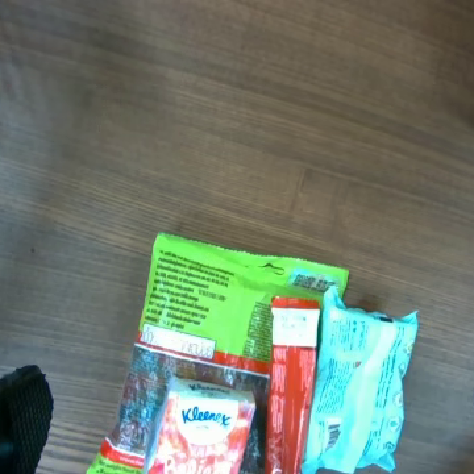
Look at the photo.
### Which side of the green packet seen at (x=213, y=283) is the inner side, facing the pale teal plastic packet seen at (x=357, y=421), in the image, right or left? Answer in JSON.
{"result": "right"}

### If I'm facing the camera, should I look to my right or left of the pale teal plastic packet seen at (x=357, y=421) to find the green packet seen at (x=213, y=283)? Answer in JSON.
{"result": "right"}

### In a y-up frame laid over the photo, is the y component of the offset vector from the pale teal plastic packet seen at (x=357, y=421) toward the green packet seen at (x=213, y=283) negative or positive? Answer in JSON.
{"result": "positive"}

